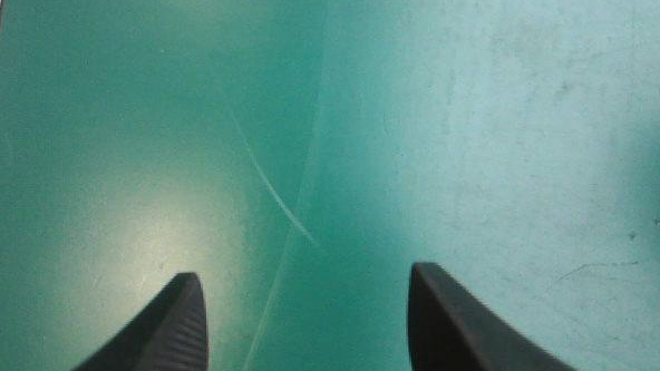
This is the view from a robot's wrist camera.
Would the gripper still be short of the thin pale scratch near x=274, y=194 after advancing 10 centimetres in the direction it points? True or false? True
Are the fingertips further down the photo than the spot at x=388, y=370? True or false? False
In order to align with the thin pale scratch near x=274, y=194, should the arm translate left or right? Left
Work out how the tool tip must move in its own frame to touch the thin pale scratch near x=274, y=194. Left: 1.3 centimetres, down: 5.1 centimetres, forward: 17.6 centimetres
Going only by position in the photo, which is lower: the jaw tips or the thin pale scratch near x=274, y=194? The jaw tips
